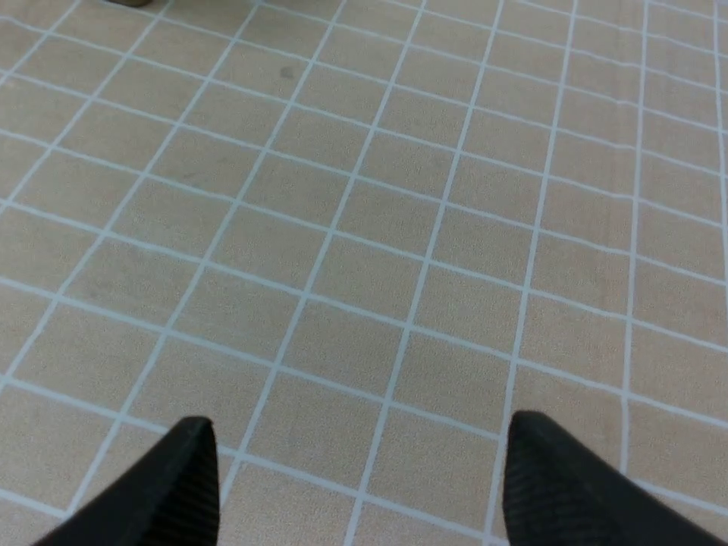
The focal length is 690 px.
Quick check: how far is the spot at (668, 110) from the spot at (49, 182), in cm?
About 34.6 cm.

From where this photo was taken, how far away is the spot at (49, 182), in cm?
About 32.3 cm.

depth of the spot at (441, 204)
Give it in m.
About 0.349 m.

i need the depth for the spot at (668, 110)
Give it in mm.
About 417 mm.

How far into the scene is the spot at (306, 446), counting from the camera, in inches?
About 10.5 in.

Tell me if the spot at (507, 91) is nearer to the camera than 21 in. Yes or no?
Yes.

